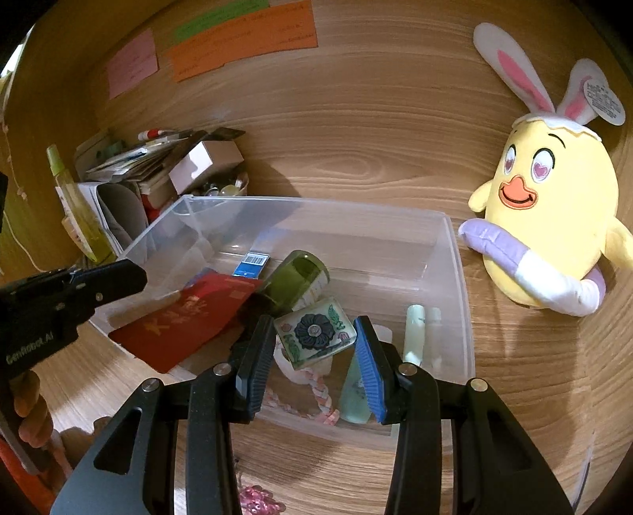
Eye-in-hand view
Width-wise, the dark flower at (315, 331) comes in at 1.8 centimeters.
